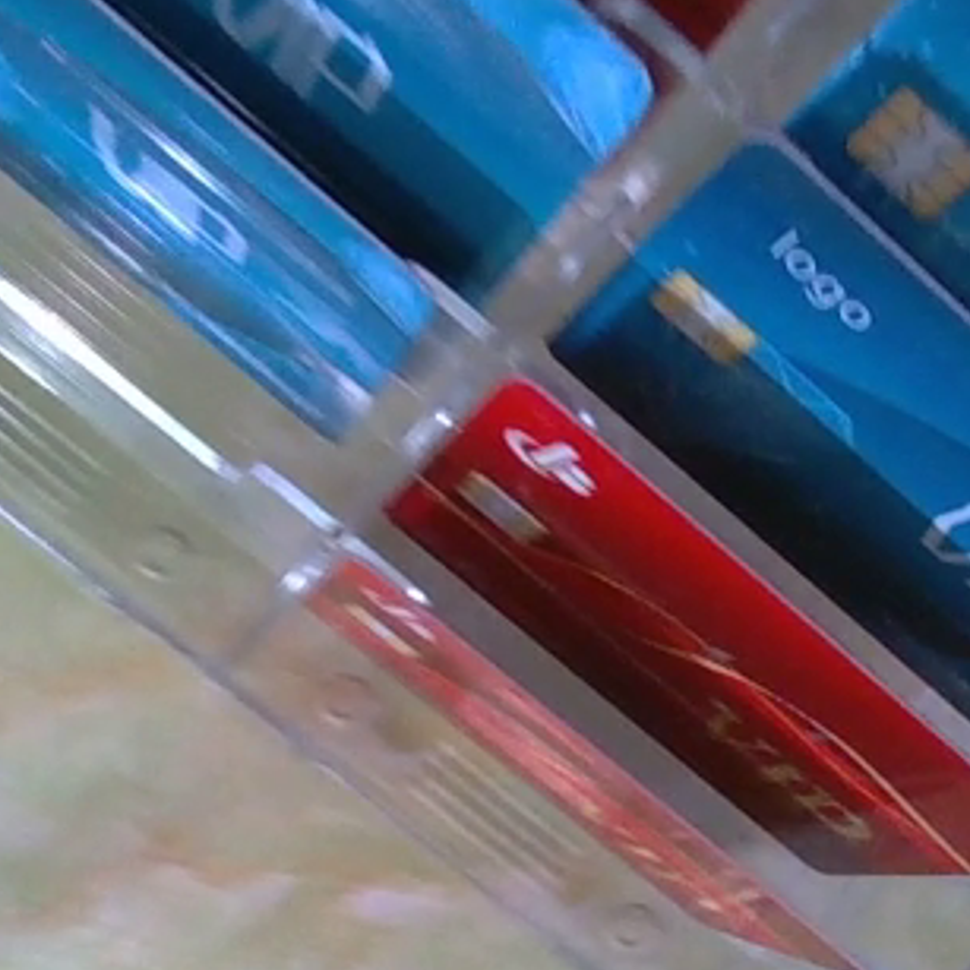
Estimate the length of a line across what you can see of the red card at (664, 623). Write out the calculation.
Physical size ~ 8.6 cm
Edge pixels: (454, 443), (955, 873)
Apparent size = sqrt((955 - 454)**2 + (873 - 443)**2) = 660 px
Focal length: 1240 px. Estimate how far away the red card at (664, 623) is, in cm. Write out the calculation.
Distance = focal length * physical size / apparent size = 1240 * 8.6 / 660 = 16.2 cm
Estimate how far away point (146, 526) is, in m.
0.192
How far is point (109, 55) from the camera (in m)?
0.124
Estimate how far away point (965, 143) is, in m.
0.110
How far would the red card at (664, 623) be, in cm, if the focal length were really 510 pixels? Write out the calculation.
Distance = focal length * physical size / apparent size = 510 * 8.6 / 660 = 6.6 cm
